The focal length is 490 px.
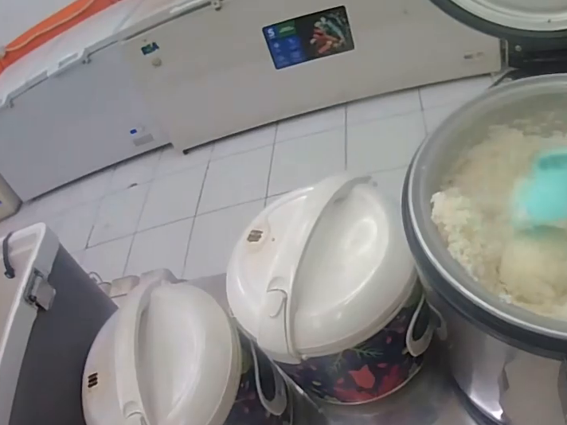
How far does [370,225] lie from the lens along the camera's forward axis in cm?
57.5

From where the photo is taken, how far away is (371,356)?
546mm

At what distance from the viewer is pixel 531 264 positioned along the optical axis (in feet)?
1.293

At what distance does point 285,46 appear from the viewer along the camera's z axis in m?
2.347

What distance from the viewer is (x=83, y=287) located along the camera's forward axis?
640mm

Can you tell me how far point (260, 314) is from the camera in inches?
21.40

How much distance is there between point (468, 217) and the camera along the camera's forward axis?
429mm

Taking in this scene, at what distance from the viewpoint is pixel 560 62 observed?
0.524 m

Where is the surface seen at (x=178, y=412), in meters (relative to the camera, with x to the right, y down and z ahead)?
(-0.133, 0.213, 0.516)

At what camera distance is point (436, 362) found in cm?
64.5
